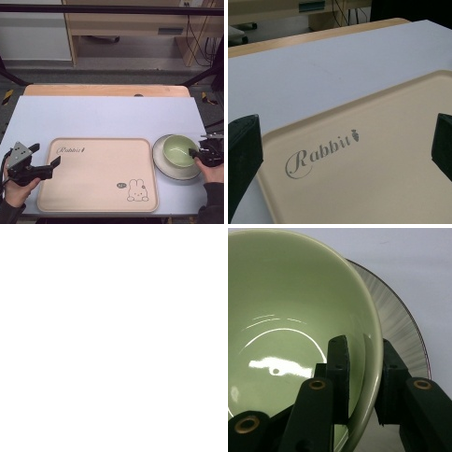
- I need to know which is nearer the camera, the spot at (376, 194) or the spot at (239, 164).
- Comparing the spot at (376, 194) with the spot at (239, 164), the nearer to the camera is the spot at (239, 164).
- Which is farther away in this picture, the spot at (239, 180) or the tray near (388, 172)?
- Between the spot at (239, 180) and the tray near (388, 172), the one lying at greater depth is the tray near (388, 172).
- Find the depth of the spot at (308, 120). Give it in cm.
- Looking through the camera, the spot at (308, 120) is about 26.6 centimetres away.
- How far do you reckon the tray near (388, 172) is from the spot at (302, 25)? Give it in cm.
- The distance separating the tray near (388, 172) and the spot at (302, 25) is roughly 205.5 centimetres.
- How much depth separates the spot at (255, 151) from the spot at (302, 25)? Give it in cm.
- Behind the spot at (255, 151), at a greater camera distance, sits the spot at (302, 25), by 192.0 centimetres.
